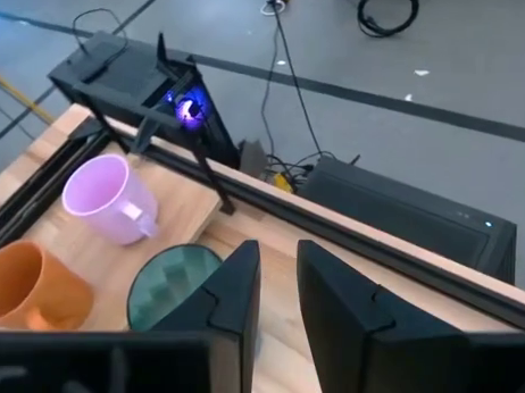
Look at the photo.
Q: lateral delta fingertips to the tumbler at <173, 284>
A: 7 centimeters to the left
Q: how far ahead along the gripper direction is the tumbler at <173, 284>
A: 17 centimeters
